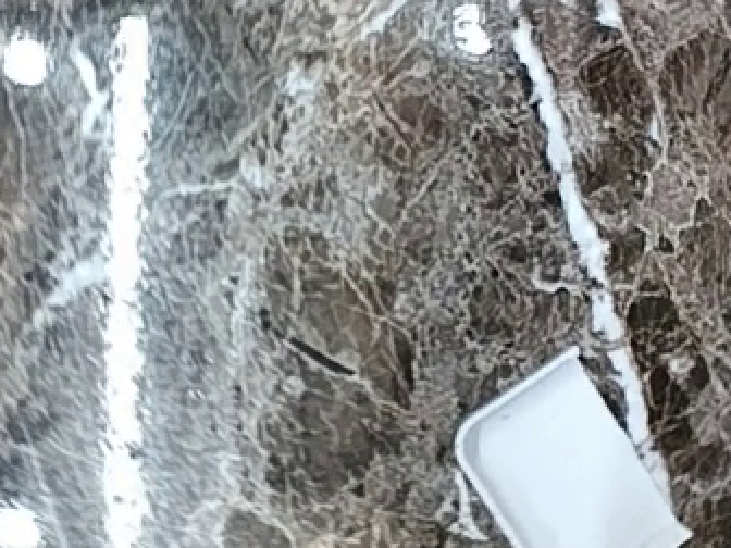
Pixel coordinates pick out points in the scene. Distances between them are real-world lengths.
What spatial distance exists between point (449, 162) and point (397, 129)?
1.5 cm

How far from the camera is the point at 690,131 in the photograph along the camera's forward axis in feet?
0.572

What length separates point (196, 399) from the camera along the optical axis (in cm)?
17.5

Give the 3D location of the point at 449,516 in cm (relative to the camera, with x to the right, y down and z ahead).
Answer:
(2.0, 5.8, 17.1)

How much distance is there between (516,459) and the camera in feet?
0.562

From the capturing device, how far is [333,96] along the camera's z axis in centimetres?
17.9

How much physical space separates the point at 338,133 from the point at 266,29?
0.034 meters

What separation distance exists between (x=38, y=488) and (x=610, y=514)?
14.4cm

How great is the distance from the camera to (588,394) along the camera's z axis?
171 millimetres

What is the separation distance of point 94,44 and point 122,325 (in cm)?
7.5

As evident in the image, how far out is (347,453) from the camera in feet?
0.568

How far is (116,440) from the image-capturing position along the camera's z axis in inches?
6.91

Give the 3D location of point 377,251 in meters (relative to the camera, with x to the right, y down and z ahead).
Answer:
(0.003, -0.005, 0.176)

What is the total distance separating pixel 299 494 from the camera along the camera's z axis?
6.81 inches

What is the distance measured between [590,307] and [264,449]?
84 millimetres

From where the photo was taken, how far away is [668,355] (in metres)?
0.171

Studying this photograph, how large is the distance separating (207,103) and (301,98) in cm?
2.4

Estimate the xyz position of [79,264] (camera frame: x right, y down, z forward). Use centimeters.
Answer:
(-7.2, -0.2, 17.9)
